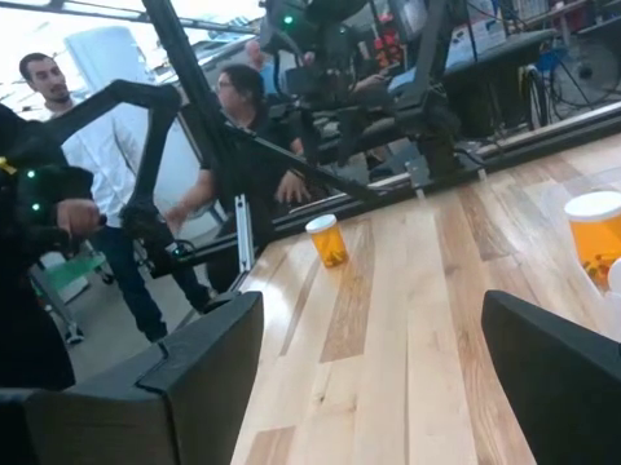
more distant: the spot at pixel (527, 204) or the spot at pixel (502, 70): the spot at pixel (502, 70)
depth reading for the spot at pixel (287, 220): 82.9 centimeters
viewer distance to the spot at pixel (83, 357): 292.4 centimeters
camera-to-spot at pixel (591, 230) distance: 32.7 centimeters
